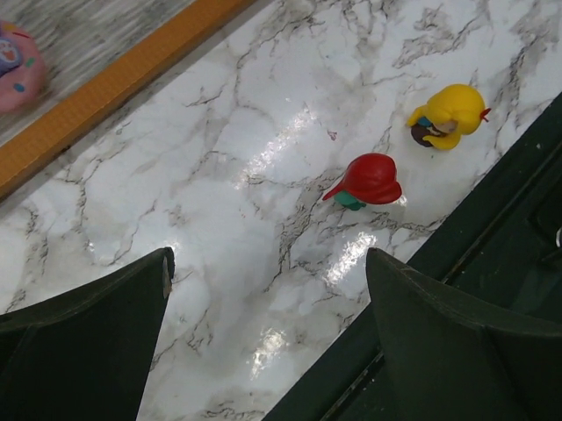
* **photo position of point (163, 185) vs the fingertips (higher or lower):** higher
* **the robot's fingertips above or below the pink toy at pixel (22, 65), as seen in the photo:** below
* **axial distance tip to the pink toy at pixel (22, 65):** 4.5 inches
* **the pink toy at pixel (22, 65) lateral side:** left
